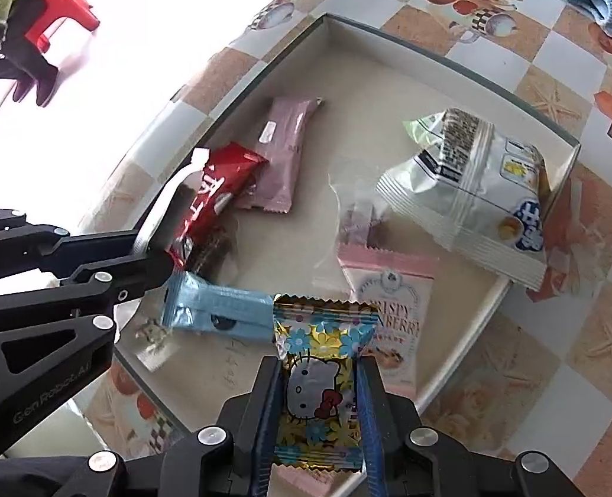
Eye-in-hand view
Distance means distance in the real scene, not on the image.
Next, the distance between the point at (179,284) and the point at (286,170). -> 9.8 centimeters
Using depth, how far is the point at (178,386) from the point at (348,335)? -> 14.4 centimeters
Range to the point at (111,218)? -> 25.6 centimeters
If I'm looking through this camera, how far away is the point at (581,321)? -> 17.4 centimeters
